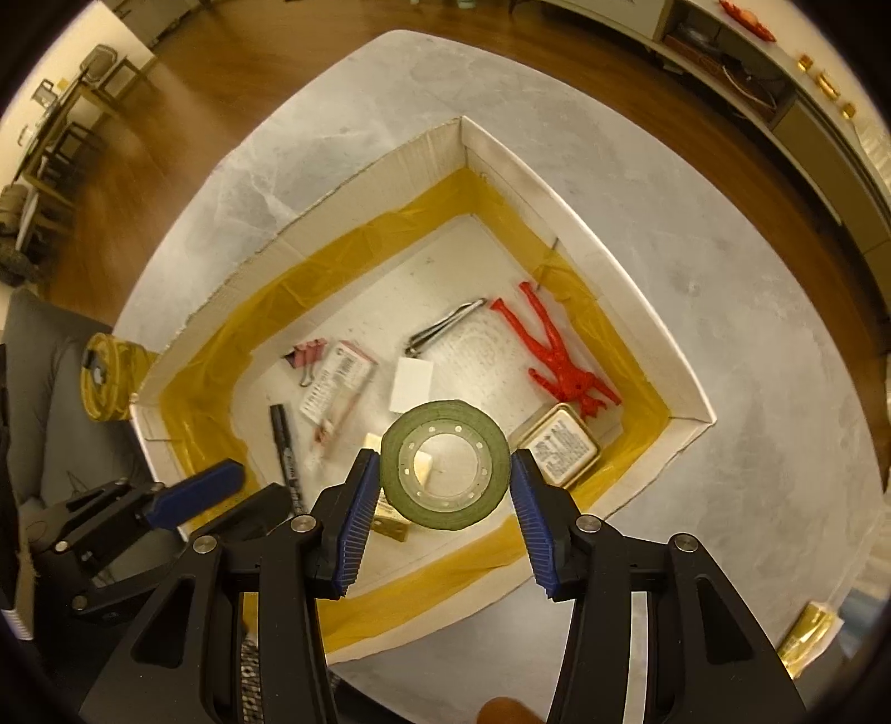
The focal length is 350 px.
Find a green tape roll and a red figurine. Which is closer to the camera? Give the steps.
Green tape roll: at (456, 511), depth ~ 11.0 cm
Red figurine: at (573, 383), depth ~ 24.3 cm
Comparison: 11.0 < 24.3
Closer to the camera: green tape roll
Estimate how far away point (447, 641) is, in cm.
24.7
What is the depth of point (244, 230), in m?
0.312
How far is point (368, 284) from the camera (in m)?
0.284
